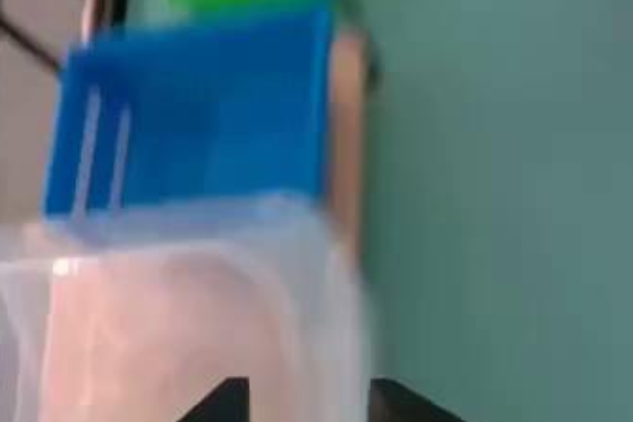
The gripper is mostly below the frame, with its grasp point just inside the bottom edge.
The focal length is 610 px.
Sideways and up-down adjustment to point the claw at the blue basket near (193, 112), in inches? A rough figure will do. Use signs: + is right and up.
(-2, 1)

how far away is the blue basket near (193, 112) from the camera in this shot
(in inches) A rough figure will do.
15

